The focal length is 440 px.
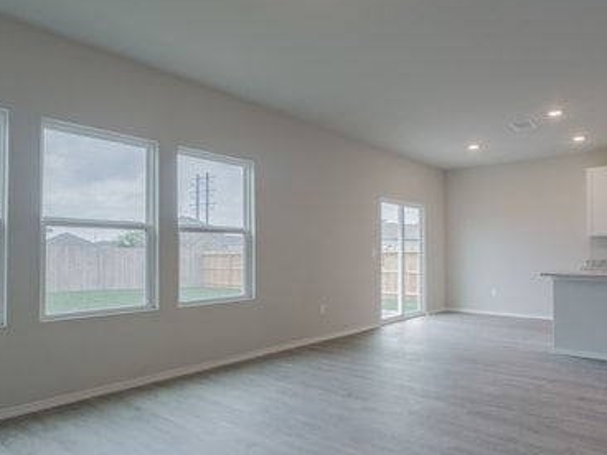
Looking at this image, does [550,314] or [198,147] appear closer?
[198,147]

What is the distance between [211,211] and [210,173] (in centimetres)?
39

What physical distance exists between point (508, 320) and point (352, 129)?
13.4ft

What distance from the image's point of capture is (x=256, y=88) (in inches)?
178

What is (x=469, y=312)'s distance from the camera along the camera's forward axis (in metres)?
7.92

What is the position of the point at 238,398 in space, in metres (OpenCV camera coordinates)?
(-0.50, 1.35, 3.51)

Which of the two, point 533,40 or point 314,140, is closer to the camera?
point 533,40

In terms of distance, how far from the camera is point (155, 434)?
2.87 m

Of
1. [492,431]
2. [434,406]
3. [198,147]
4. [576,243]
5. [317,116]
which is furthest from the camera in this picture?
[576,243]

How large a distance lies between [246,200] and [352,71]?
1.82m

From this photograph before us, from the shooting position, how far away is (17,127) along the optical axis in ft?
11.1

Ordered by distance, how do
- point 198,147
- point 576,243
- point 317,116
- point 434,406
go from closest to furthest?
point 434,406 → point 198,147 → point 317,116 → point 576,243

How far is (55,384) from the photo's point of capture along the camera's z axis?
348 cm

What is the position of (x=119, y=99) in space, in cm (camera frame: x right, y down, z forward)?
(-153, -107, 393)

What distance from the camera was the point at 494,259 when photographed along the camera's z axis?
25.2 ft

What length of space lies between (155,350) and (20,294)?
117cm

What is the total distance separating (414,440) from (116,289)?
2706mm

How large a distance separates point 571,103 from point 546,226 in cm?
306

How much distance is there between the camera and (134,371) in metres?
3.91

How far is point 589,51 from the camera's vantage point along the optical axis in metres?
3.41

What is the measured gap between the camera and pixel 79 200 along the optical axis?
375 centimetres

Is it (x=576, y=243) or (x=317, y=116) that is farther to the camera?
(x=576, y=243)

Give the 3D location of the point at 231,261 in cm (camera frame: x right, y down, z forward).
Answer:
(-74, 37, 482)
